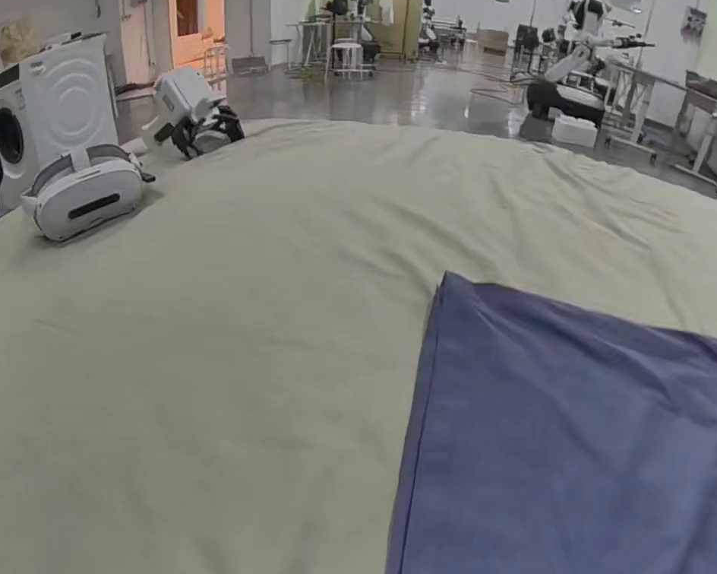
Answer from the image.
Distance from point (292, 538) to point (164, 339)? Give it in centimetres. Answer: Roughly 20.5 cm in a straight line.
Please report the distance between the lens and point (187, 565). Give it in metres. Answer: 0.183 m from the camera.
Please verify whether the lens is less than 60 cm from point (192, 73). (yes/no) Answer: No
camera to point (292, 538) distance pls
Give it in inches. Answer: Somewhere near 7.7 in.
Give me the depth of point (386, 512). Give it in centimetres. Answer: 20.7 cm from the camera.
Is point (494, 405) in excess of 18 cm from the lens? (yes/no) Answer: Yes
